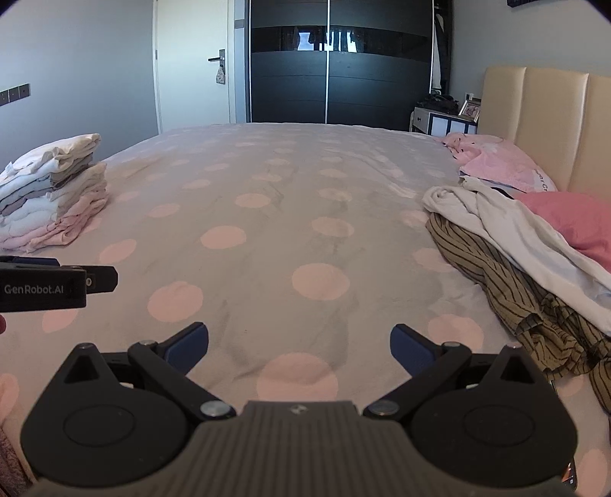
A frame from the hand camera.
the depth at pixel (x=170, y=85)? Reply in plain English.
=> Pixel (x=170, y=85) appears at a camera distance of 224.7 cm.
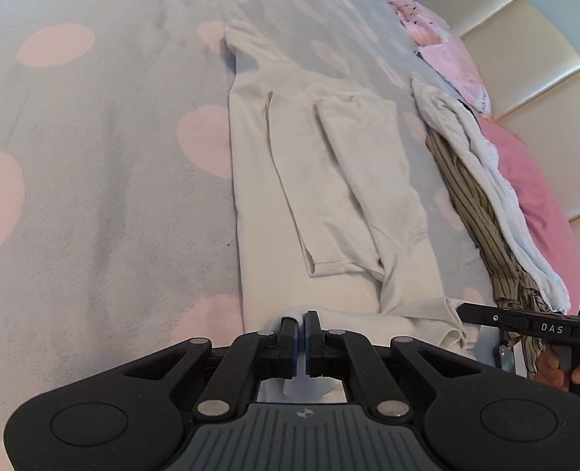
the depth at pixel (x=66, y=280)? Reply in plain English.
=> Pixel (x=66, y=280) appears at a camera distance of 13.1 cm.
